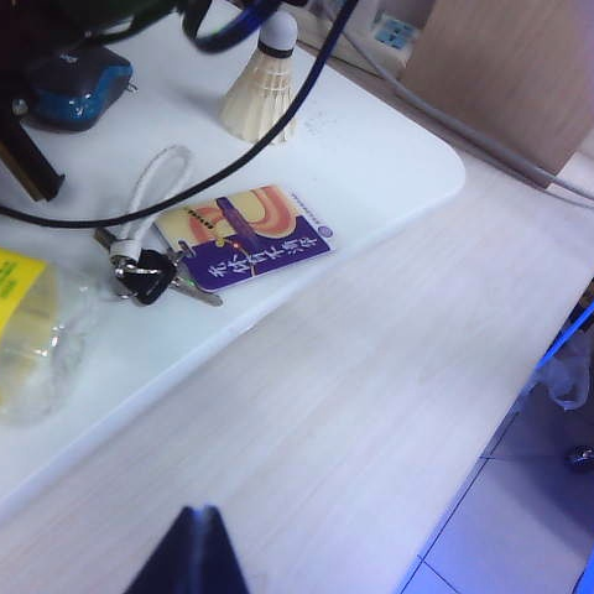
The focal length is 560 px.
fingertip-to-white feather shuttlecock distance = 36 cm
